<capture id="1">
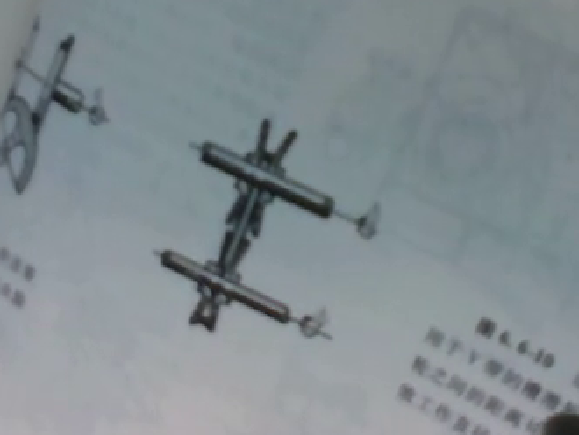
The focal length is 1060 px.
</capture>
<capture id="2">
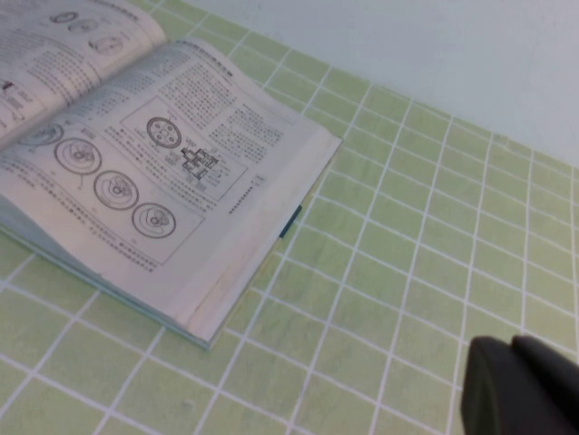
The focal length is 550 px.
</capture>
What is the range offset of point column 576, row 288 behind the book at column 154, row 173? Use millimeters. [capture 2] 79
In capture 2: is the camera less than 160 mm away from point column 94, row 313 no
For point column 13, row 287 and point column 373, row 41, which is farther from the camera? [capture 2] point column 373, row 41
